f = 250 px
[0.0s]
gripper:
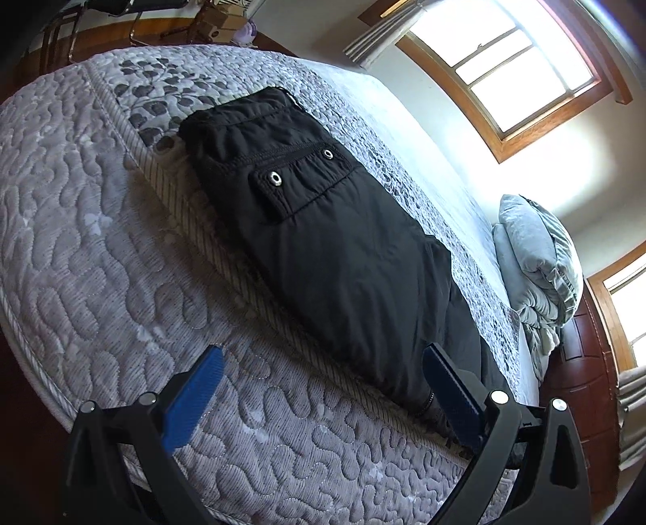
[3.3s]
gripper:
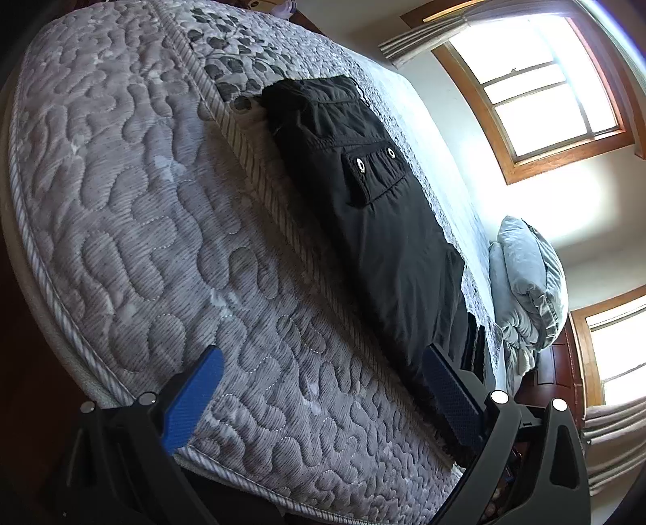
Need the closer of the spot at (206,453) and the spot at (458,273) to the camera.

spot at (206,453)

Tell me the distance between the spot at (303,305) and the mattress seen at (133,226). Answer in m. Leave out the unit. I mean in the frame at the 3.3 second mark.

0.131

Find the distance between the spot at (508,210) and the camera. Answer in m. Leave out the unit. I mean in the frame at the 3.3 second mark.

1.665

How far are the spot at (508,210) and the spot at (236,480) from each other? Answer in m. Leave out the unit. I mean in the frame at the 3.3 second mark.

2.391

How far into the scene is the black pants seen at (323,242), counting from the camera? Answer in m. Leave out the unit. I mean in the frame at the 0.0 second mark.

0.183

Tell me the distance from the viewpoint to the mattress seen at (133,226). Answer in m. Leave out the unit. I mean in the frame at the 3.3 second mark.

0.105

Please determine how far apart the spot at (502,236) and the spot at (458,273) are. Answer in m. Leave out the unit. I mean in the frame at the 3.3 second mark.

1.292

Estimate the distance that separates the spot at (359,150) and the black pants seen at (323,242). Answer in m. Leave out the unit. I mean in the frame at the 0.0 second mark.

0.298

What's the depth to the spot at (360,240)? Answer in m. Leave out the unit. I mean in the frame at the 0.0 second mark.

0.210

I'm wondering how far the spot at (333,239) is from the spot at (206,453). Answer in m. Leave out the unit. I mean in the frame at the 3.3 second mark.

0.163

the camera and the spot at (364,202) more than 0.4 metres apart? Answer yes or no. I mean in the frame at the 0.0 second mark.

No.

